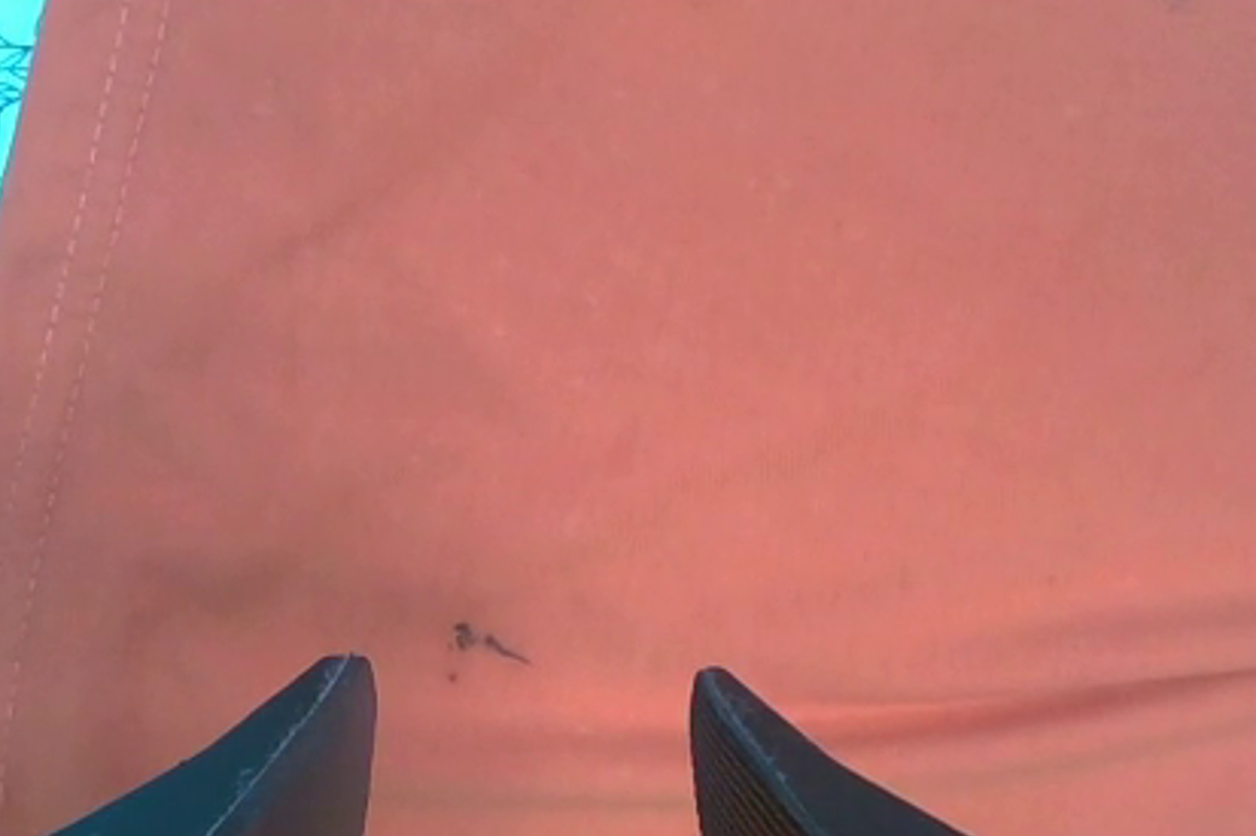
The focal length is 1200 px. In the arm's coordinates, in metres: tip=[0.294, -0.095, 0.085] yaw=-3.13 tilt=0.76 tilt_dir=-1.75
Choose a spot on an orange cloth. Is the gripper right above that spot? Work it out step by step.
Orange cloth: pixel (916, 266)
Spot straight below the gripper: (458, 598)
Offset right in the picture ≈ 0.085 m
Offset up in the picture ≈ 0.061 m
Picture right, in the arm's axes = (cos(yaw), sin(yaw)) = (cos(-3.13), sin(-3.13)) = (-1.000, -0.012)
Picture up, in the arm's axes = (-sin(yaw), cos(yaw)) = (0.012, -1.000)
Move = offset right × picture right + offset up × picture up = 0.085 × (-1.000, -0.012) + 0.061 × (0.012, -1.000) = (-0.084, -0.062) m
New position = tip + move = (0.294, -0.095) + (-0.084, -0.062) = (0.210, -0.157) m
Length of the move = √((-0.084)² + (-0.062)²) = 0.104 m
Lined up (within 0.02 m)? 0.104 ≥ 0.02, so no
